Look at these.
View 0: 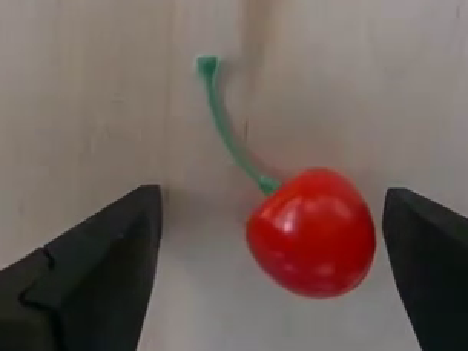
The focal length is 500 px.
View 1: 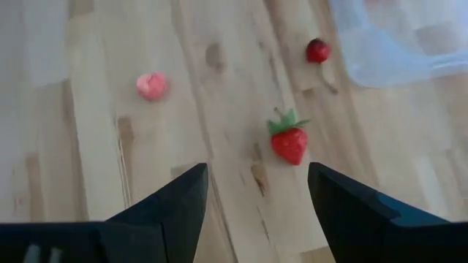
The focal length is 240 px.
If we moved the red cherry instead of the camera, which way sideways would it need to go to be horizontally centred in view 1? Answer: left
